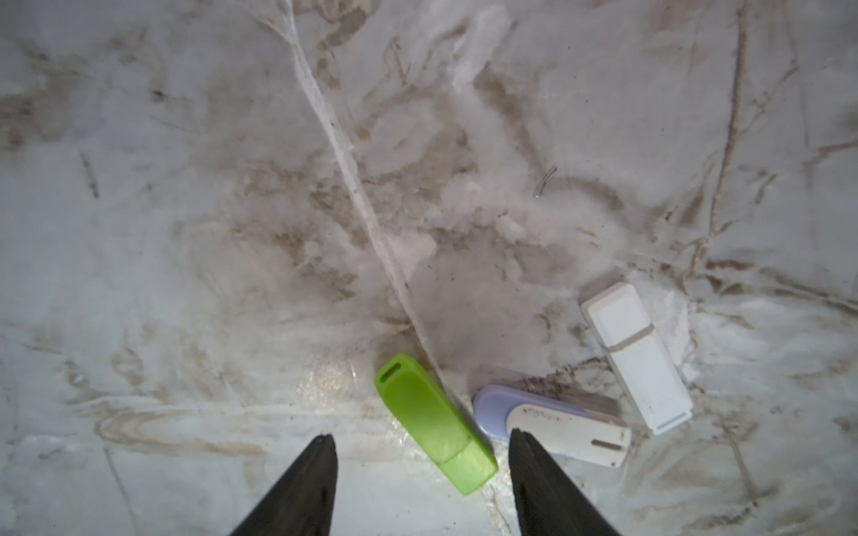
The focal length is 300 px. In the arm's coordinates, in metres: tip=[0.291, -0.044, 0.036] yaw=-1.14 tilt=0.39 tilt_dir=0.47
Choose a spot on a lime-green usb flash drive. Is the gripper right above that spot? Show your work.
Lime-green usb flash drive: at (415, 399)
Spot straight below the gripper: (425, 417)
Offset right in the picture ≈ -0.004 m
Offset up in the picture ≈ 0.006 m
Picture right, in the arm's axes = (cos(yaw), sin(yaw)) = (cos(-1.14), sin(-1.14)) = (0.418, -0.909)
Picture up, in the arm's axes = (-sin(yaw), cos(yaw)) = (0.909, 0.418)
Move = offset right × picture right + offset up × picture up = -0.004 × (0.418, -0.909) + 0.006 × (0.909, 0.418) = (0.004, 0.006) m
Goal = tip + move = (0.291, -0.044) + (0.004, 0.006) = (0.295, -0.038) m
Distance to move = √(0.004² + 0.006²) = 0.007 m
Lined up (within 0.02 m)? 0.007 < 0.02, so yes
